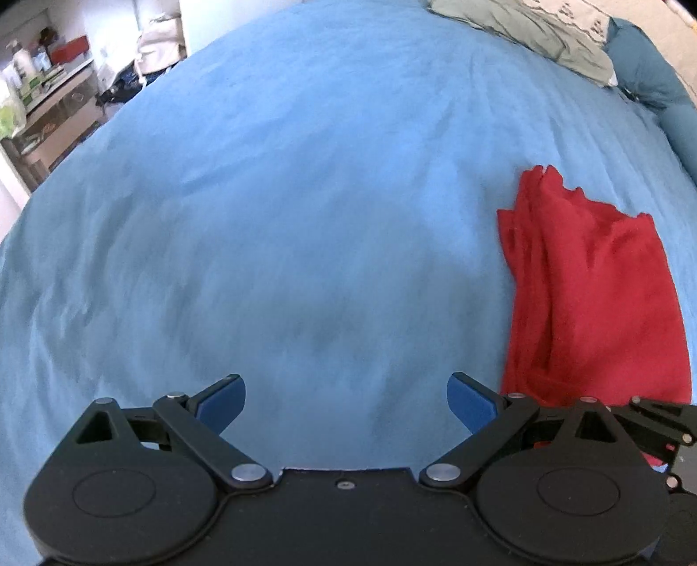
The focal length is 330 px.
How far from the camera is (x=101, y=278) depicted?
0.178m

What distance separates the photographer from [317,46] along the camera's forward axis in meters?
0.388

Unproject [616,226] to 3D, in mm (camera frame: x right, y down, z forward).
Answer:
(284, -65, 260)

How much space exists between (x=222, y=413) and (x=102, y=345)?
114 millimetres

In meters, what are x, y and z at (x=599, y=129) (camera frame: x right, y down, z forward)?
(0.464, -0.294, 0.427)

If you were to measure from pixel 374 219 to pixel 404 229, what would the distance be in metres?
0.022

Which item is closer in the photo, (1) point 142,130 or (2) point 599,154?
(1) point 142,130

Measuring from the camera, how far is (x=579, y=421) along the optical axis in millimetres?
70

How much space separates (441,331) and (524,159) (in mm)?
244

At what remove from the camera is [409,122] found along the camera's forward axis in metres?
0.307

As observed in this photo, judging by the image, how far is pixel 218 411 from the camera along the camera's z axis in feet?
0.347

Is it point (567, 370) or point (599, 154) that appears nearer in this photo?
point (567, 370)

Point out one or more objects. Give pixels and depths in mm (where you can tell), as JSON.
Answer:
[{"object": "blue bedcover", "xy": [283, 195], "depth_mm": 231}, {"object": "teal bolster", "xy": [649, 70]}, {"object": "grey-green pillow", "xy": [526, 27]}, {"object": "red garment", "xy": [588, 297], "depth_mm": 207}]

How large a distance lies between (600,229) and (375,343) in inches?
10.54

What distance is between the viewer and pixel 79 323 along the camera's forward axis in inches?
6.30

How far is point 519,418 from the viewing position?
0.257 ft

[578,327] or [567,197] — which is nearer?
[578,327]

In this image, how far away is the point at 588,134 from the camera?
39.8 cm
